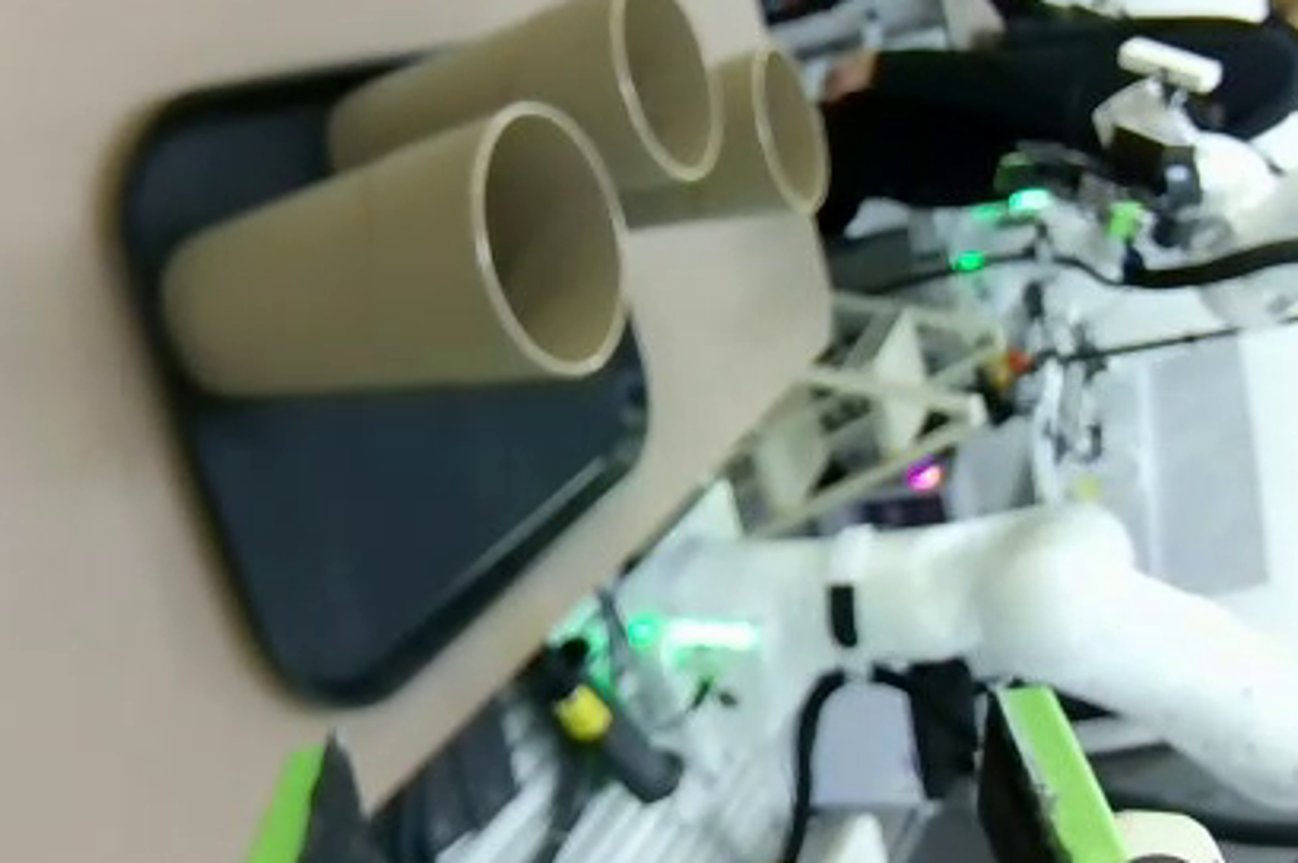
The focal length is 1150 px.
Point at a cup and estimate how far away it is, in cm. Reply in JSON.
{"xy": [455, 261], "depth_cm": 33.1}
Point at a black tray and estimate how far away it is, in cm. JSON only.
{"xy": [369, 518], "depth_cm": 49.7}
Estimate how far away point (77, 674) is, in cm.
35.9
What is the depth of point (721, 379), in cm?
83.1
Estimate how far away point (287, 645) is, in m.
0.441
